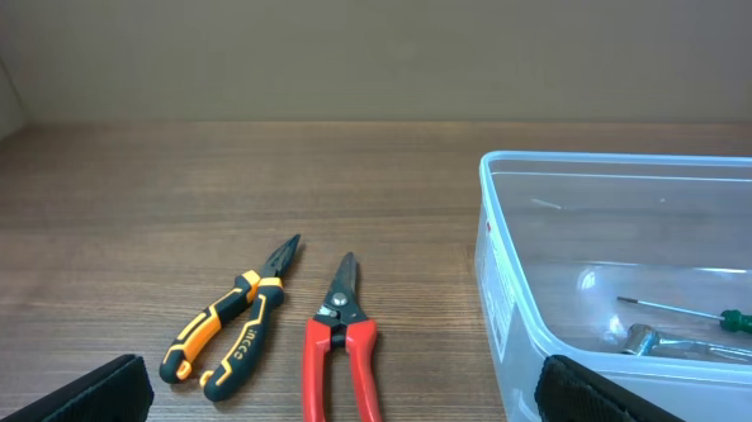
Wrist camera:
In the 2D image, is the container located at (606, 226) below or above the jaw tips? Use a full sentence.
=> The container located at (606, 226) appears above the jaw tips in the 2D image.
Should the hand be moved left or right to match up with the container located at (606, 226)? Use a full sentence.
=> The lateral correction needed for the container is to the right.
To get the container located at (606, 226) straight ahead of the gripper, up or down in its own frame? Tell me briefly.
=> It's down.
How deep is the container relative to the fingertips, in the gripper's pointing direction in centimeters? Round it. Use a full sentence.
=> Ignoring sideways offset, the container is ahead of the fingertips along the approach axis by 22 centimetres.
